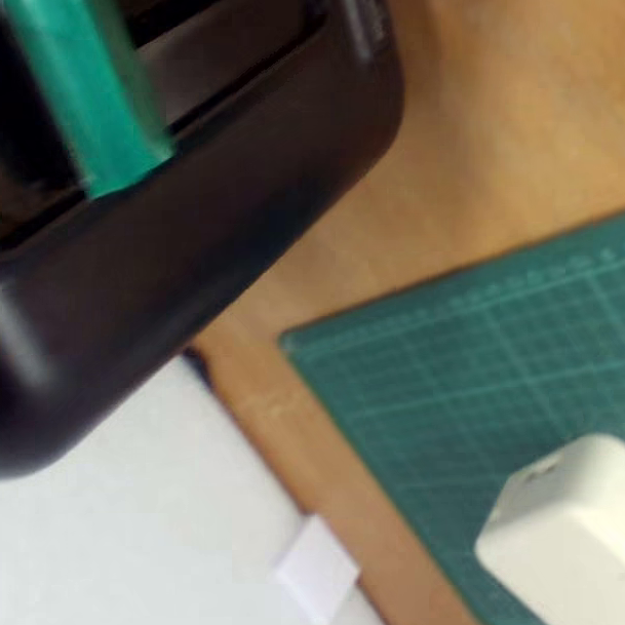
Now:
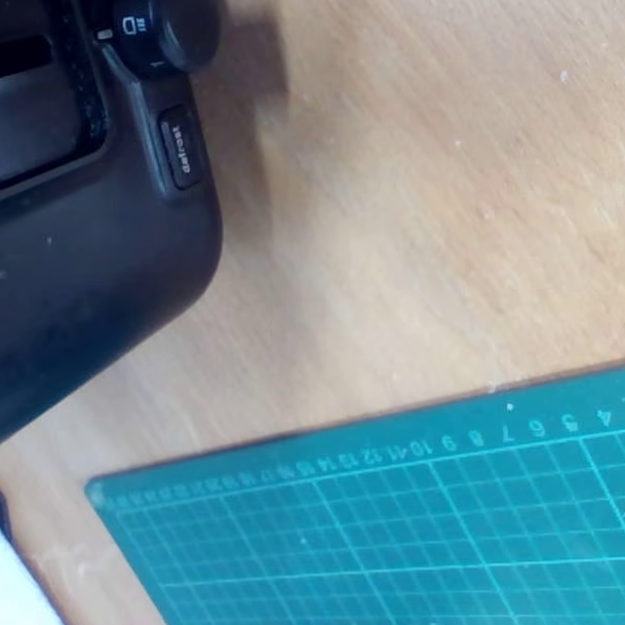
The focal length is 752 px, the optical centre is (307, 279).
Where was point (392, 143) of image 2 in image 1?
out of view
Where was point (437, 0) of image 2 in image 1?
out of view
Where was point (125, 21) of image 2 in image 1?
out of view
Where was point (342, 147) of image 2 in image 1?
out of view
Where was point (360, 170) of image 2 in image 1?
[522, 16]
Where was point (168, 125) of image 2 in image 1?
out of view
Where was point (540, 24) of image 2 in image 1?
out of view
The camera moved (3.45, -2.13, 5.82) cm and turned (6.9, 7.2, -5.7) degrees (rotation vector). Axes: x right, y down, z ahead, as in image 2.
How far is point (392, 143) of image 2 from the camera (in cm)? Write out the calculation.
In image 1: out of view, so can't triangulate
Estimated depth ~ 24.5 cm
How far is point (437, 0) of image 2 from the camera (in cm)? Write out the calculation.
In image 1: out of view, so can't triangulate
Estimated depth ~ 22.0 cm
